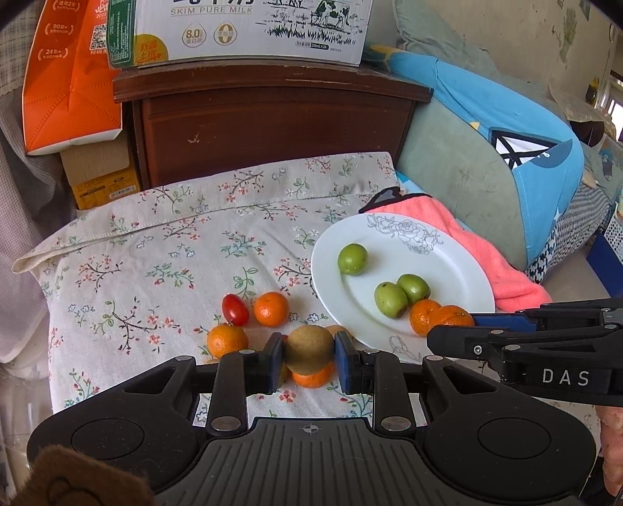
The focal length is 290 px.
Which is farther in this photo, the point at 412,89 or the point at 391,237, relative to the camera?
the point at 412,89

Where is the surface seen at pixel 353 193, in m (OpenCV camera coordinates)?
(0.064, -0.116, 0.434)

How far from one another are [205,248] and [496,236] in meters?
0.42

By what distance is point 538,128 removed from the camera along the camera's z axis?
0.28m

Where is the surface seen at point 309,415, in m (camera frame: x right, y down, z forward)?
(-0.002, 0.106, 0.192)

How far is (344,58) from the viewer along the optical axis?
1.211ft

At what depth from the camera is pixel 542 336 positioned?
0.317 feet

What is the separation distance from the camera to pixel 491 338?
120 mm

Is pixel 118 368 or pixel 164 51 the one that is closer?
pixel 118 368

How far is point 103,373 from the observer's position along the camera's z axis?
0.584ft

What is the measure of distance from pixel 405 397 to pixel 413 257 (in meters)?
0.27

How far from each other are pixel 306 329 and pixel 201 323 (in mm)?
125

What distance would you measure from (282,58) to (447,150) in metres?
0.31

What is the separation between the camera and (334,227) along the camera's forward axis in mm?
323

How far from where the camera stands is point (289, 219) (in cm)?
35.0

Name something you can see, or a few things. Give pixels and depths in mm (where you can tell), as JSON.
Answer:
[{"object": "plate", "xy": [440, 273], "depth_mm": 307}, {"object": "milk carton", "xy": [249, 31], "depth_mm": 279}, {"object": "dark wooden nightstand", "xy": [269, 128], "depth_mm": 356}, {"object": "orange box", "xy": [65, 78]}, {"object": "brownish-green kiwi", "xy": [309, 349], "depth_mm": 140}]

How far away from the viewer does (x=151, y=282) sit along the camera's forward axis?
24.7 centimetres

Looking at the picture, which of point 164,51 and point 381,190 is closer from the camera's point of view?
point 164,51
